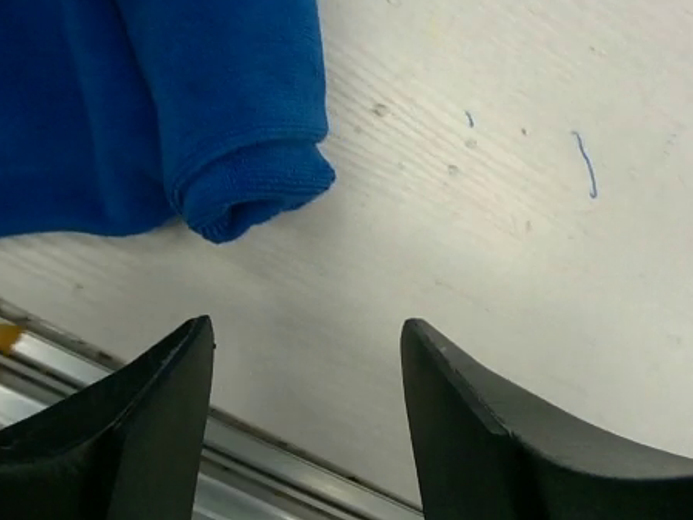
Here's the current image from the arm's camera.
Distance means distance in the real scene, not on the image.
Next, the distance between the spot at pixel (235,222) and the spot at pixel (79,218).

It comes to 63 mm.

Tell me how far into the scene the spot at pixel (133,403) sits, measured from the camera.

Somewhere near 90 mm.

For this image, is the camera closer to the spot at pixel (79,218) or not, when compared with the spot at pixel (264,108)? (Y/N)

N

